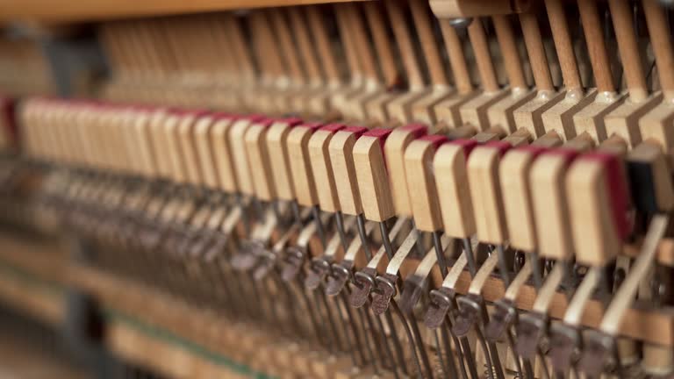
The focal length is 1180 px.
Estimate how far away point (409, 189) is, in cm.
41.1
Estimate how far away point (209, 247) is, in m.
0.55
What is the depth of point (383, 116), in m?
0.48
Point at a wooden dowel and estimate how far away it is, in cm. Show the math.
Pixel: (536, 52)
Edge pixels: (526, 13), (546, 90)
Span in the image = sqrt((546 - 526)^2 + (90 - 13)^2) = 80 px
Actual span: about 2.9 cm
Depth = focal length * actual span / span in the image = 1180 * 2.9 / 80 = 42.8 cm
